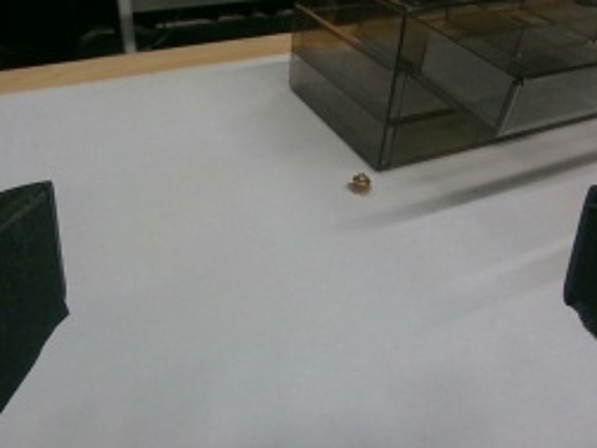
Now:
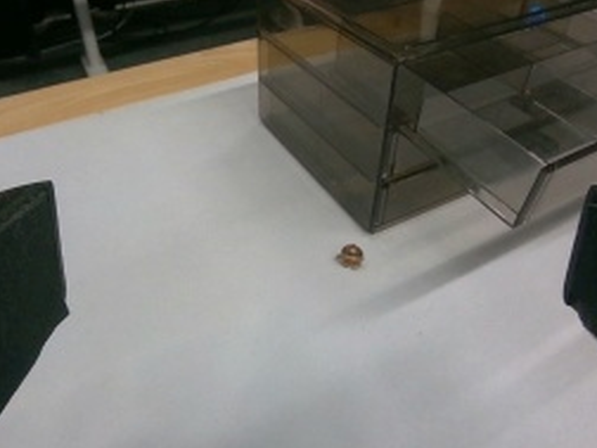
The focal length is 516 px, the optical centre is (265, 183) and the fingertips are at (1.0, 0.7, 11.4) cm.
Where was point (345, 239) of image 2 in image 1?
[356, 171]
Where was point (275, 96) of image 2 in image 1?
[305, 61]
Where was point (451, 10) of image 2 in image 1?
out of view
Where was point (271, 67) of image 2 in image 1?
[302, 32]
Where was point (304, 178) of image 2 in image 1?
[324, 131]
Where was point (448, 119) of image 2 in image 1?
[447, 66]
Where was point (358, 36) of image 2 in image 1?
out of view
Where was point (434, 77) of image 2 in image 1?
[438, 29]
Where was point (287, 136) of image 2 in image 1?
[313, 99]
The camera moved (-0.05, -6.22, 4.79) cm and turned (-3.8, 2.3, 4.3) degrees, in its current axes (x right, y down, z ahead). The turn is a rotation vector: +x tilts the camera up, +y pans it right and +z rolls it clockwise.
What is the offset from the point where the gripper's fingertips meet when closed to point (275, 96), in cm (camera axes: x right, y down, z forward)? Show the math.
Match in image 1: (305, 61)
Lens distortion: small
With the camera's turn undone = (305, 61) rotated by (3.8, -2.3, -4.3) degrees = (274, 23)
Shift in y = 23 - 96 = -73 px
Pixels from centre = 23 - 183 = -160 px
Depth = (focal length * move down - pixels from centre * move ahead) / shift = (516 * (-6.22) - (-160) * 4.79) / (-73) = (-3209.52 - (-766.4)) / (-73) = -2443.12 / (-73) = 33.5 cm
Right of the camera = (x - centre x) * depth / focal length = (275 - 265) * 33.5 / 516 = 0.6 cm
Down from the camera = (y - centre y) * depth / focal length = (96 - 183) * 33.5 / 516 = -5.6 cm
Offset = (right, down, depth) - fingertips = (0.6, -5.6, 33.5) - (1.0, 0.7, 11.4) = (-0.4, -6.3, 22.1) cm
Between the fingers? no
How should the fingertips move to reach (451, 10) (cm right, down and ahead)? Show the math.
Match in image 1: out of view, so can't triangulate
Depth by eye: about 26.8 cm
Right of the camera = (x - centre x) * depth / focal length = (451 - 265) * 26.8 / 516 = 9.7 cm
Down from the camera = (y - centre y) * depth / focal length = (10 - 183) * 26.8 / 516 = -9.0 cm
Offset = (right, down, depth) - fingertips = (9.7, -9.0, 26.8) - (1.0, 0.7, 11.4) = (8.7, -9.7, 15.4) cm
Between the fingers? no
